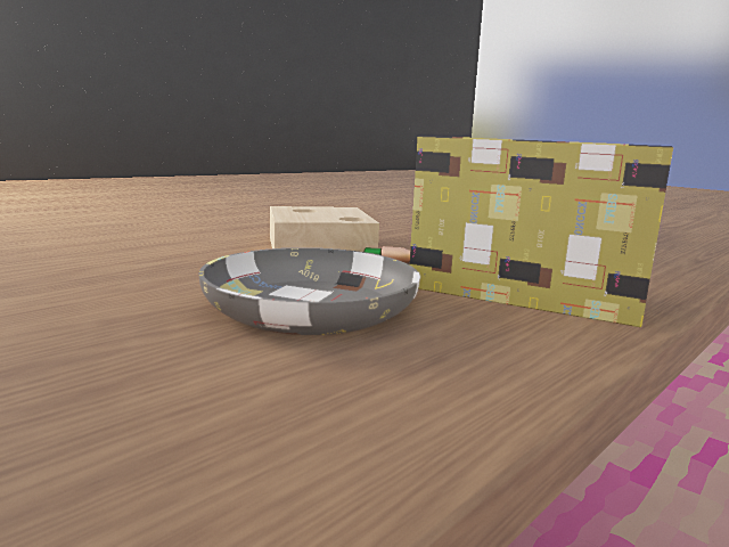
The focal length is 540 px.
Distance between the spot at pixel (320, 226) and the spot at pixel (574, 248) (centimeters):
19
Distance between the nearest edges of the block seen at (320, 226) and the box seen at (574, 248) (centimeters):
6
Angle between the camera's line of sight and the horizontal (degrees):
14
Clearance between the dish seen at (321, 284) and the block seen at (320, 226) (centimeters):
6
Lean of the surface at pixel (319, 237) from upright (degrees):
0
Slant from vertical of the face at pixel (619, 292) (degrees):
0
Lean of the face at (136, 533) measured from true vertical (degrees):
90
